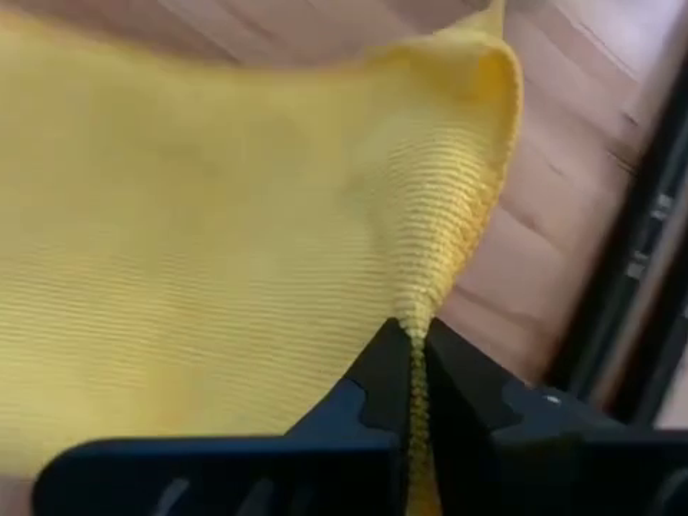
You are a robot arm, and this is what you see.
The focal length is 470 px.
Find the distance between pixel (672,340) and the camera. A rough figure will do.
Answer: 27cm.
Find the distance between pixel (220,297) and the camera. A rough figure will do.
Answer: 18cm.
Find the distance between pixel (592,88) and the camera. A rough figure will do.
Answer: 24cm.
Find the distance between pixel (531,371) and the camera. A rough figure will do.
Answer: 24cm.
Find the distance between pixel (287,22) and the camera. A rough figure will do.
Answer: 19cm.
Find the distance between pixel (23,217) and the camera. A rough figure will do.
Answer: 17cm.
